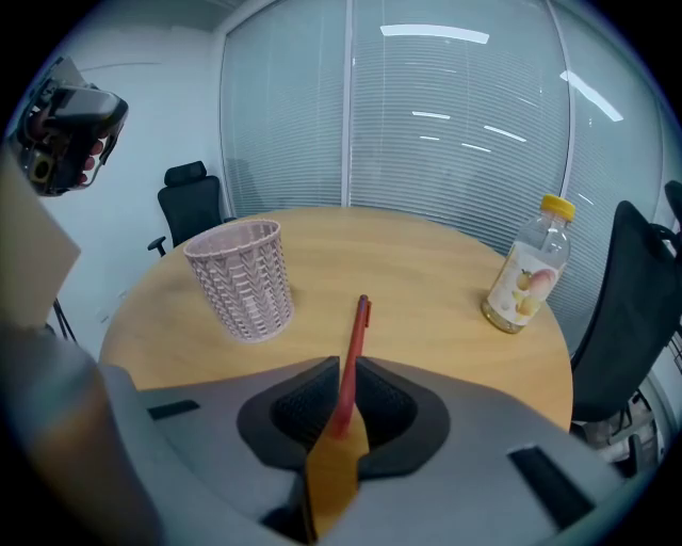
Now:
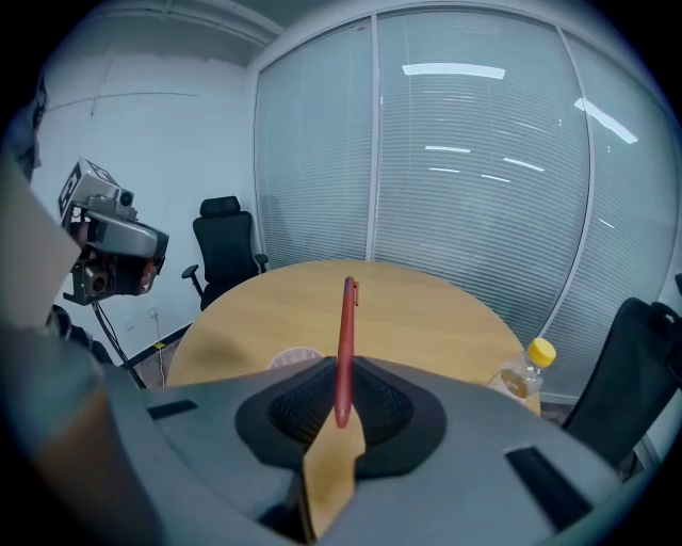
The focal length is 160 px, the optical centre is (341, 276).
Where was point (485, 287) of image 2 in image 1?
[466, 230]
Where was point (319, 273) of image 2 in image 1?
[289, 217]
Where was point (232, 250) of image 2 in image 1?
[201, 218]
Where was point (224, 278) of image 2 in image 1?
hidden
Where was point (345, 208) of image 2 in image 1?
[317, 156]
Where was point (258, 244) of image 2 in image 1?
[227, 208]
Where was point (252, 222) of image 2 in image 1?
[219, 186]
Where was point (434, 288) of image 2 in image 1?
[414, 224]
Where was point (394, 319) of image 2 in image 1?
[372, 240]
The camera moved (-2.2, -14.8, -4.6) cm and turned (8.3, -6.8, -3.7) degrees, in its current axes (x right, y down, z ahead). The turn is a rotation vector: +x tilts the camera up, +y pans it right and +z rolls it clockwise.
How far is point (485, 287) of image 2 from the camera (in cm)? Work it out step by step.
In image 1: (466, 230)
Lens distortion: too large to triangulate
Estimated depth ≈ 65.8 cm
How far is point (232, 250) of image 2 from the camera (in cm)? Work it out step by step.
In image 1: (201, 218)
Lens distortion: too large to triangulate
Estimated depth ≈ 126.4 cm
